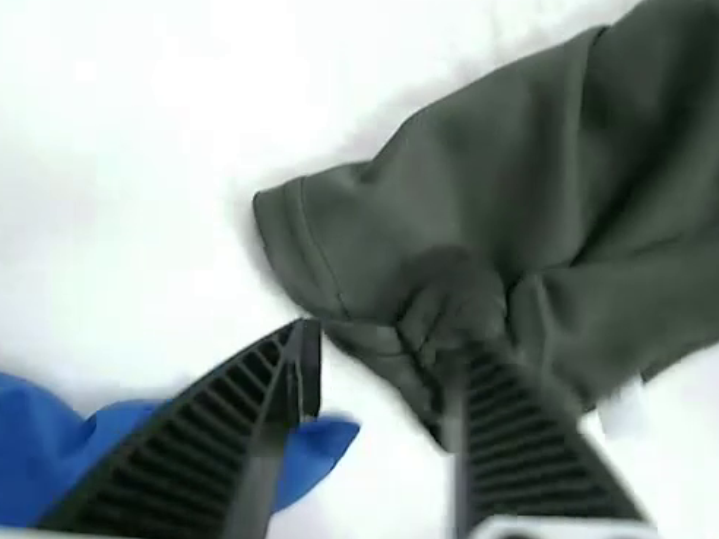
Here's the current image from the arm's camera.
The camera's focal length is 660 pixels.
### For the spot at (59, 83) and the spot at (6, 373), whose distance to the camera is larger? Answer in a sentence.
Between the spot at (6, 373) and the spot at (59, 83), the one that lies farther from the camera is the spot at (6, 373).

### Report the point-to-point distance between the spot at (414, 449) and the spot at (60, 341). Answer in a sentence.
Going straight from the spot at (414, 449) to the spot at (60, 341) covers 13.6 cm.

### Please determine whether the spot at (461, 120) is closer to the camera than the spot at (414, 449).
yep

